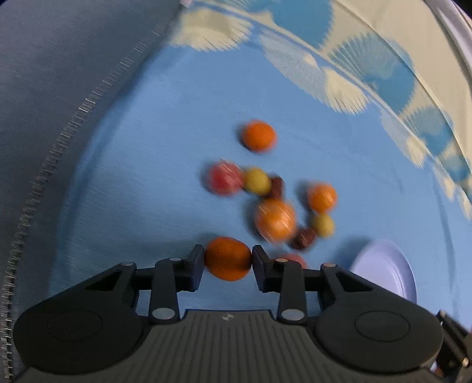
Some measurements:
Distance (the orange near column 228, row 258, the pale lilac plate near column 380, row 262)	23.6cm
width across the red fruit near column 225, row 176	3.2cm
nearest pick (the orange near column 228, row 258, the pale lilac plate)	the orange
